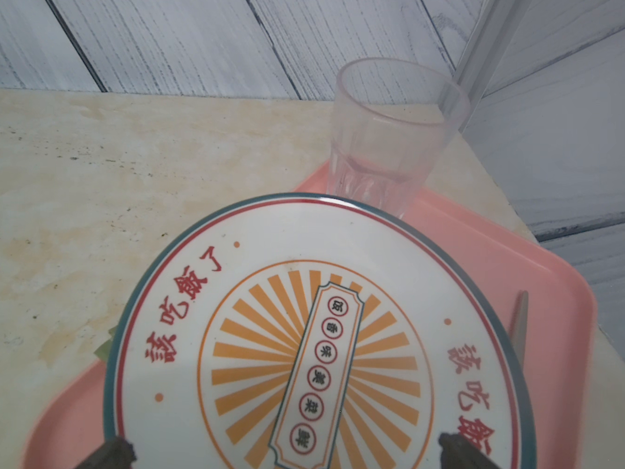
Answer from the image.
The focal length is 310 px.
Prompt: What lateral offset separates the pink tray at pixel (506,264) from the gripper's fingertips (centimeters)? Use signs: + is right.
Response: 16.8

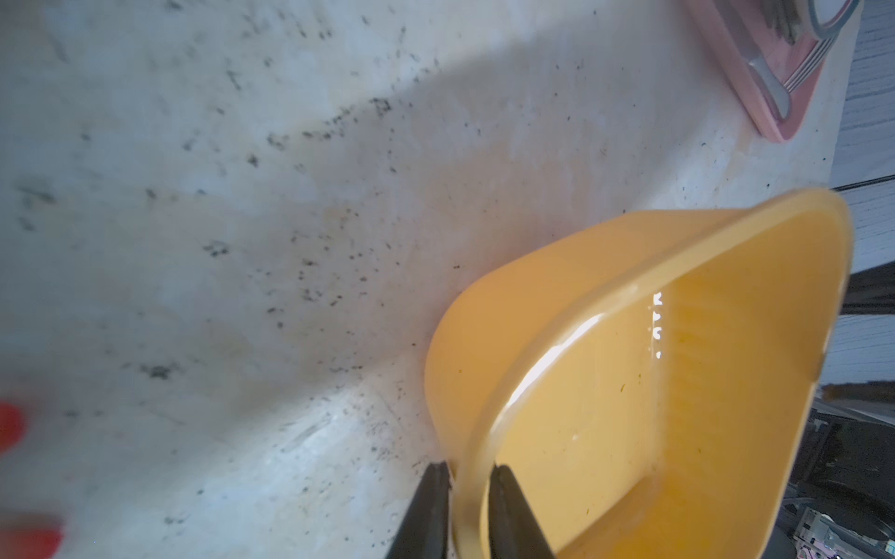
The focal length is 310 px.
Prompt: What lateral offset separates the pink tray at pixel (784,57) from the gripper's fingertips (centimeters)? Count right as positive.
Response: 22.6

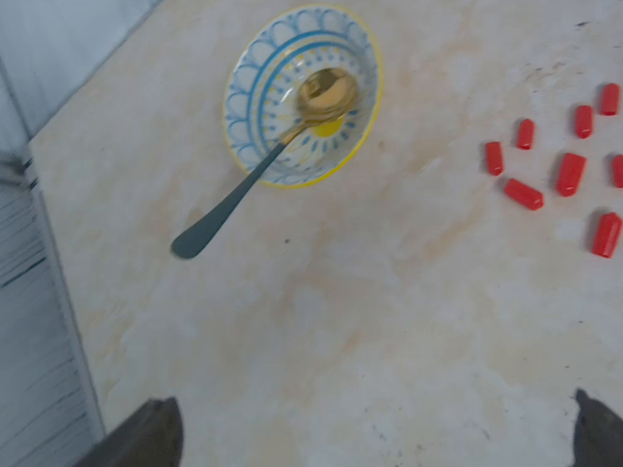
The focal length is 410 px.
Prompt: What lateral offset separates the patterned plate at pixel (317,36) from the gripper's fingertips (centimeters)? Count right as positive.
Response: -2.8

